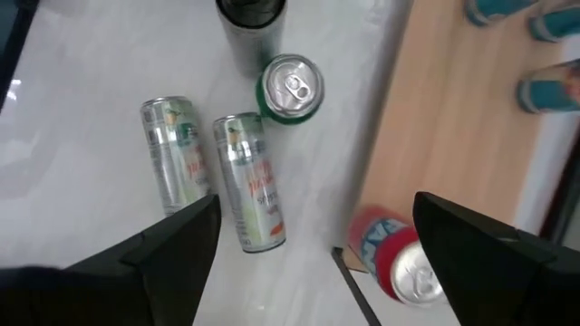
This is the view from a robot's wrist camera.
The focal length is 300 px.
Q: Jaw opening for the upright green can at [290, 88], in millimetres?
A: 56 mm
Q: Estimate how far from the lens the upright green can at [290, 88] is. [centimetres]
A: 25.3 cm
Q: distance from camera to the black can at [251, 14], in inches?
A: 8.7 in
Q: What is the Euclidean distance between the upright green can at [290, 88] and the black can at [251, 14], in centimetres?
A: 6.5 cm
